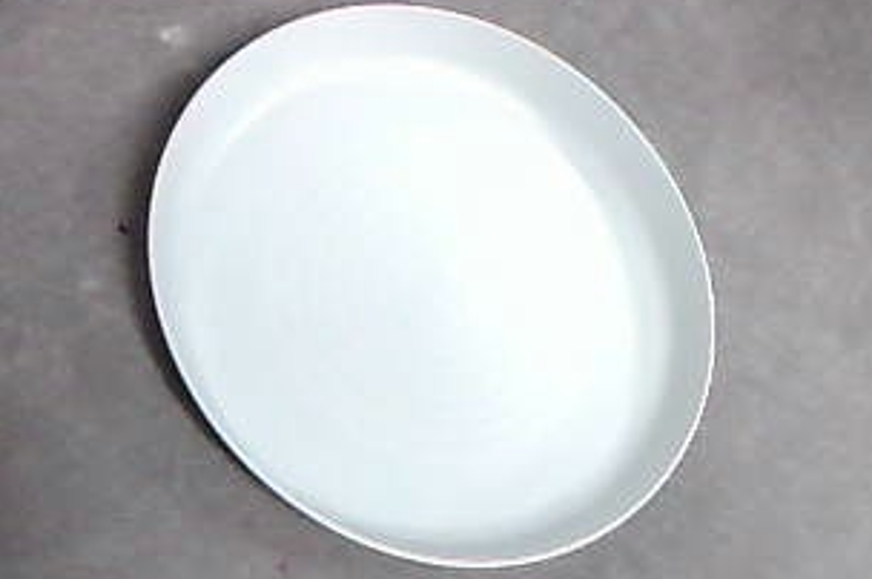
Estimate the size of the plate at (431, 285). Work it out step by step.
Physical size ≈ 19.0 cm
Edge pixels: (215, 70), (647, 502)
Size in the image = √((647 - 215)² + (502 - 70)²) = 611 px
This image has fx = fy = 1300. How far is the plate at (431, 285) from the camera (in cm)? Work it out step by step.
Distance from the camera = focal length · physical size / size in the image = 1300 · 19.0 / 611 = 40.4 cm
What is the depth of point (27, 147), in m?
0.384
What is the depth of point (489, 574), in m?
0.406
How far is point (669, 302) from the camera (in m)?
0.451
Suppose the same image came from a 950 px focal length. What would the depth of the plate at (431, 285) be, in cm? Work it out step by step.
Distance from the camera = focal length · physical size / size in the image = 950 · 19.0 / 611 = 29.5 cm
